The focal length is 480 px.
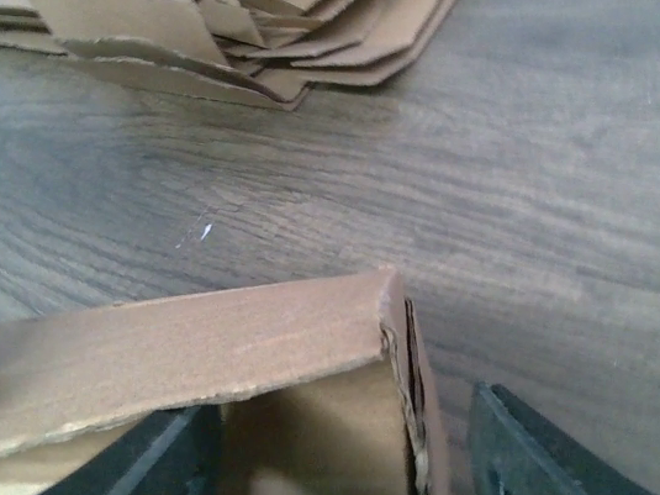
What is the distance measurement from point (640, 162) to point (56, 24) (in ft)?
1.349

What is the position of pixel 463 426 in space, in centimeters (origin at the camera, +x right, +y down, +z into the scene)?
(4.9, 6.6, 17.8)

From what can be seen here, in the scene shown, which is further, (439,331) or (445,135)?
(445,135)

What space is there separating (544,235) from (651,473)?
10.1cm

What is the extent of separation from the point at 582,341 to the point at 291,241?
0.464ft

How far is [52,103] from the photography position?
0.412m

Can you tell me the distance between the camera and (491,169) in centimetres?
24.7

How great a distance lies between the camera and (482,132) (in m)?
0.264

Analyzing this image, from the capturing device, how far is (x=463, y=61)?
30.6 centimetres

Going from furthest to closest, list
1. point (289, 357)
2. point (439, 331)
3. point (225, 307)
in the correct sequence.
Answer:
point (439, 331), point (225, 307), point (289, 357)

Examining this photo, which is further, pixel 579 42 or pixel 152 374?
pixel 579 42

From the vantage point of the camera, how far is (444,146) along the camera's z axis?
10.44 inches

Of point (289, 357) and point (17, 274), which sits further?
point (17, 274)

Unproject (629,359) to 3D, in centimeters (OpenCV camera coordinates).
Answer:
(11.1, 4.2, 17.6)

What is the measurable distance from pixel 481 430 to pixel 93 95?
41.6 cm

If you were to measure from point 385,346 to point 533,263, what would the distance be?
152mm

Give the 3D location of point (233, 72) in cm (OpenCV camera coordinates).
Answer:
(-5.4, -9.8, 26.8)

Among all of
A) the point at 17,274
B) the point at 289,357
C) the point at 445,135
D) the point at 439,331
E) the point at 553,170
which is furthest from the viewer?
the point at 17,274

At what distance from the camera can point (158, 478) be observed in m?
0.072

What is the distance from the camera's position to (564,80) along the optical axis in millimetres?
272

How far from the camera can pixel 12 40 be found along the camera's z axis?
0.476 m

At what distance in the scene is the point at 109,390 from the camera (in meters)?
0.096

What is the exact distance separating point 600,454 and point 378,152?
0.593ft
